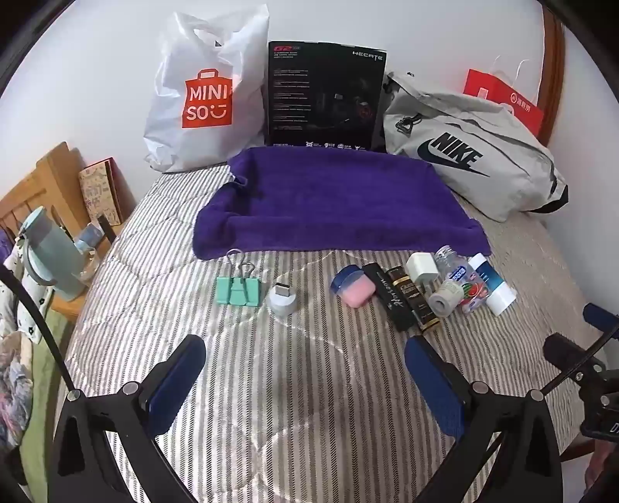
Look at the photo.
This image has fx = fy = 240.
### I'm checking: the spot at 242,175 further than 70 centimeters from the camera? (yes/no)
No

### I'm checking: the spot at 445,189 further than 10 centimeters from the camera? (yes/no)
Yes

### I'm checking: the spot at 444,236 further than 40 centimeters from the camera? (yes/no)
No

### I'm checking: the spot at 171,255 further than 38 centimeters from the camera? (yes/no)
No

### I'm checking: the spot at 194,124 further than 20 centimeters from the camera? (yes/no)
Yes

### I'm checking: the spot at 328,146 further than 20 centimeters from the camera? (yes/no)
Yes

